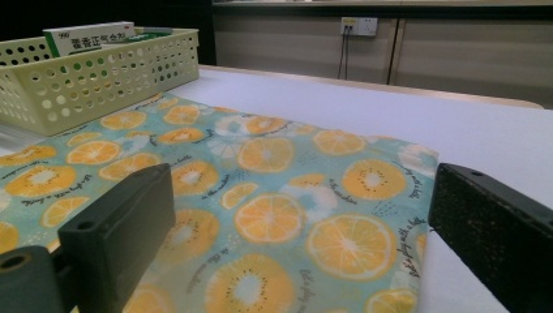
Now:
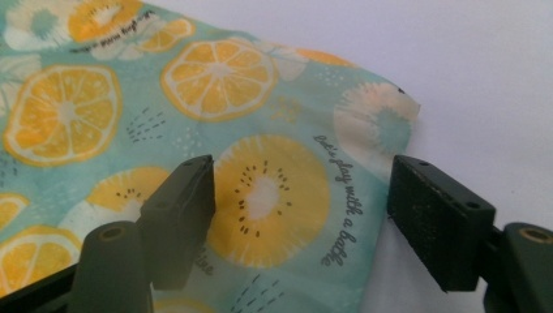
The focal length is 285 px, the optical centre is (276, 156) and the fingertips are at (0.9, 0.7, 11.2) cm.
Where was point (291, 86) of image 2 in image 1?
[374, 144]
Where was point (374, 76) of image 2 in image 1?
[412, 143]
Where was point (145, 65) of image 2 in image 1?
[301, 137]
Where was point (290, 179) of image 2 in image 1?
[383, 173]
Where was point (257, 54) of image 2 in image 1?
[354, 133]
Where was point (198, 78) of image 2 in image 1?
[330, 141]
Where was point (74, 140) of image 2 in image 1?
[271, 164]
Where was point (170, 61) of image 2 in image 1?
[312, 136]
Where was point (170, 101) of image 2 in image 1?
[317, 149]
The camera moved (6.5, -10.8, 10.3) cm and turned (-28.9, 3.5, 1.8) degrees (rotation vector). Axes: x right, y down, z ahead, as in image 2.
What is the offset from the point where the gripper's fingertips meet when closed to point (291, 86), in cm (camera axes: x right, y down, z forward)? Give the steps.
Match in image 1: (374, 144)
Lens distortion: small
With the camera's turn undone = (374, 144) rotated by (28.9, -3.5, -1.8) degrees = (366, -19)
Parallax in y = -19 - 86 = -105 px
Pixels from centre = -19 - 156 = -175 px
Depth = (focal length · move down - pixels from centre · move ahead) / parallax = (285 · (-10.8) - (-175) · 10.3) / (-105) = (-3078 - (-1802.5)) / (-105) = -1275.5 / (-105) = 12.1 cm
Right of the camera = (x - centre x) · depth / focal length = (291 - 276) · 12.1 / 285 = 0.6 cm
Down from the camera = (y - centre y) · depth / focal length = (86 - 156) · 12.1 / 285 = -3.0 cm
From the fingertips = (right, down, depth) - fingertips = (0.6, -3.0, 12.1) - (0.9, 0.7, 11.2) = (-0.3, -3.7, 0.9) cm
Would closing now pinch that exact spot? no
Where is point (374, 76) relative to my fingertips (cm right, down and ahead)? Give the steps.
Match in image 1: (412, 143)
Lens distortion: small
With the camera's turn undone = (412, 143) rotated by (28.9, -3.5, -1.8) degrees = (409, -21)
Parallax in y = -21 - 76 = -97 px
Pixels from centre = -21 - 156 = -177 px
Depth = (focal length · move down - pixels from centre · move ahead) / parallax = (285 · (-10.8) - (-177) · 10.3) / (-97) = (-3078 - (-1823.1)) / (-97) = -1254.9 / (-97) = 12.9 cm
Right of the camera = (x - centre x) · depth / focal length = (374 - 276) · 12.9 / 285 = 4.4 cm
Down from the camera = (y - centre y) · depth / focal length = (76 - 156) · 12.9 / 285 = -3.6 cm
From the fingertips = (right, down, depth) - fingertips = (4.4, -3.6, 12.9) - (0.9, 0.7, 11.2) = (3.5, -4.3, 1.7) cm
Would closing now pinch that exact spot? no
